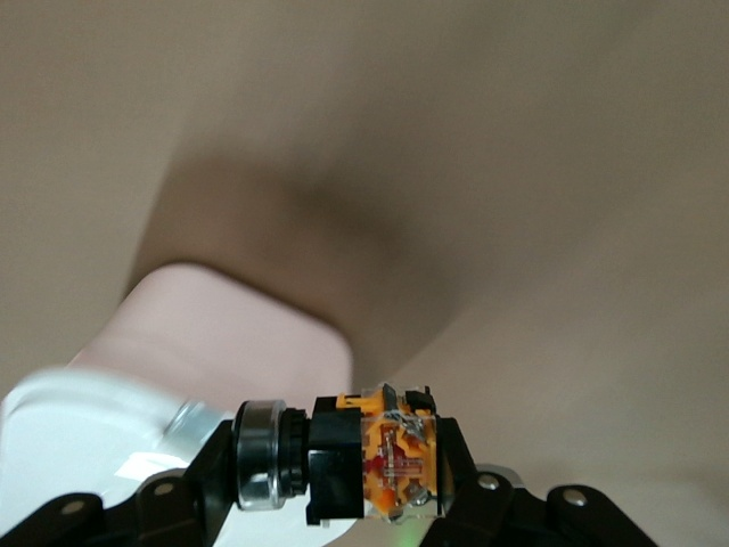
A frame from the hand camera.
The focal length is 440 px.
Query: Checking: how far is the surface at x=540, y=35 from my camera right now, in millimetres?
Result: The surface at x=540, y=35 sits about 240 millimetres away.
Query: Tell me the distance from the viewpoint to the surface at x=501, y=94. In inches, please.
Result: Somewhere near 10.3 inches.
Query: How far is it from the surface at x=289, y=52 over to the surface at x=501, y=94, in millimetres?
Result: 128 millimetres or so.
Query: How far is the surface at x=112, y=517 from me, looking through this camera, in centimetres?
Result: 10.6 centimetres or so.
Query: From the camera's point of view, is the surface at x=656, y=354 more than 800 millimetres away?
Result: no
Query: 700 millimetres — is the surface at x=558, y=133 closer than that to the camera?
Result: yes
